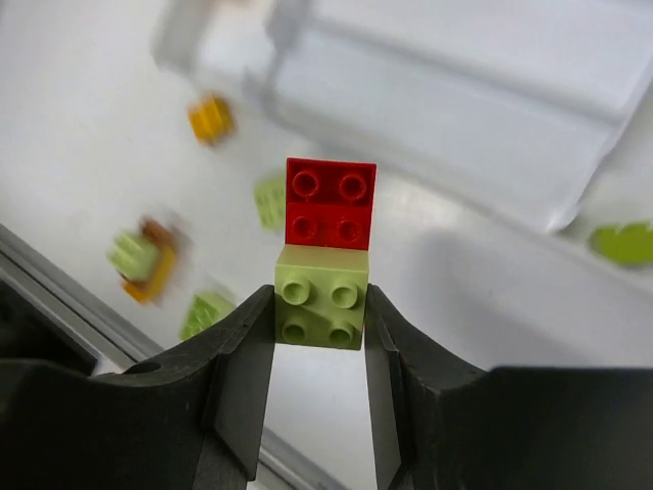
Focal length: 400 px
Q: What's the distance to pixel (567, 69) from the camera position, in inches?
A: That's 10.6 inches.
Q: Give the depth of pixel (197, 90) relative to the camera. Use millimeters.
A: Its depth is about 386 millimeters.
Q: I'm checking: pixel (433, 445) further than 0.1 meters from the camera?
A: No
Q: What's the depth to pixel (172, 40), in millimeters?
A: Estimated at 366 millimeters.
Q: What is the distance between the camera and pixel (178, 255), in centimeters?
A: I'd estimate 39.2 centimeters.
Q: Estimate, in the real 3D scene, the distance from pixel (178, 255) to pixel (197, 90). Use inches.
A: Best guess: 6.4 inches.
